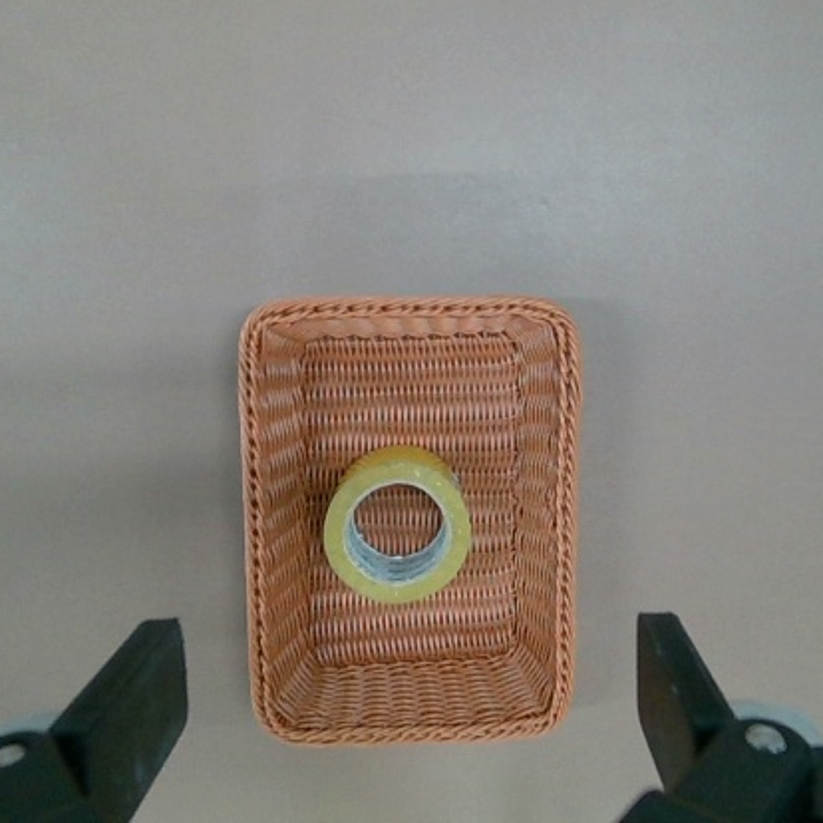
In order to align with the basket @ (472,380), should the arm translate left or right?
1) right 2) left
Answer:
1) right
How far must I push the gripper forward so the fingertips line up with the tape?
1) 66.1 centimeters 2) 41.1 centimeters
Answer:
2) 41.1 centimeters
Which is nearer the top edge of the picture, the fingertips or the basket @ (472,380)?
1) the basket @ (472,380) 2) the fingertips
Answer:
1) the basket @ (472,380)
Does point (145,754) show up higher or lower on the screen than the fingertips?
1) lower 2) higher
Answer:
1) lower
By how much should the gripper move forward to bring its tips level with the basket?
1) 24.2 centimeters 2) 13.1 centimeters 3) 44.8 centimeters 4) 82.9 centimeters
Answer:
3) 44.8 centimeters
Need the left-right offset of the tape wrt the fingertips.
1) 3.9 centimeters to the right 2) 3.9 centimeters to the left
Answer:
2) 3.9 centimeters to the left
